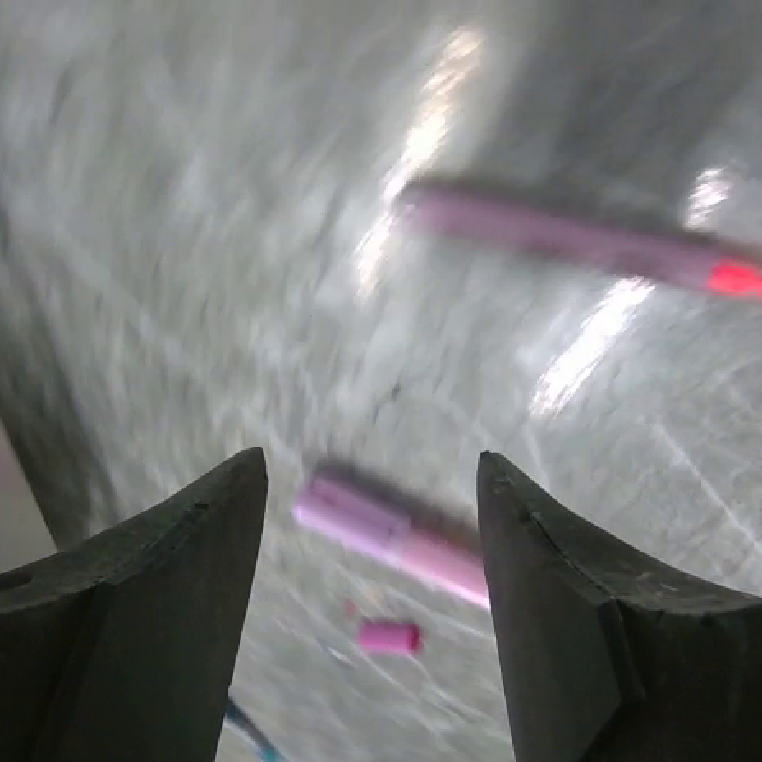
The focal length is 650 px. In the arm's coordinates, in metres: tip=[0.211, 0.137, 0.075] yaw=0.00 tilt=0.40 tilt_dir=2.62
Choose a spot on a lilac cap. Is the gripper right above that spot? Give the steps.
Lilac cap: at (330, 508)
Spot straight below the gripper: (450, 322)
Gap right in the image ≈ -0.037 m
Gap up in the image ≈ -0.080 m
Image right, in the arm's axes = (cos(yaw), sin(yaw)) = (cos(0.00), sin(0.00)) = (1.000, 0.000)
Image up, in the arm's axes = (-sin(yaw), cos(yaw)) = (0.000, 1.000)
Move = gap right × image right + gap up × image up = -0.037 × (1.000, 0.000) + (-0.080) × (0.000, 1.000) = (-0.037, -0.080) m
Goal = tip + move = (0.211, 0.137) + (-0.037, -0.080) = (0.174, 0.057) m
Length of the move = √((-0.037)² + (-0.080)²) = 0.088 m
Lined up (within 0.02 m)? 0.088 ≥ 0.02, so no
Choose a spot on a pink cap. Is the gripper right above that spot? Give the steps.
Pink cap: at (376, 636)
Spot straight below the gripper: (450, 322)
Gap right in the image ≈ -0.025 m
Gap up in the image ≈ -0.180 m
Image right, in the arm's axes = (cos(yaw), sin(yaw)) = (cos(0.00), sin(0.00)) = (1.000, 0.000)
Image up, in the arm's axes = (-sin(yaw), cos(yaw)) = (0.000, 1.000)
Move = gap right × image right + gap up × image up = -0.025 × (1.000, 0.000) + (-0.180) × (0.000, 1.000) = (-0.025, -0.180) m
Goal = tip + move = (0.211, 0.137) + (-0.025, -0.180) = (0.186, -0.043) m
Length of the move = √((-0.025)² + (-0.180)²) = 0.182 m
Lined up (within 0.02 m)? 0.182 ≥ 0.02, so no
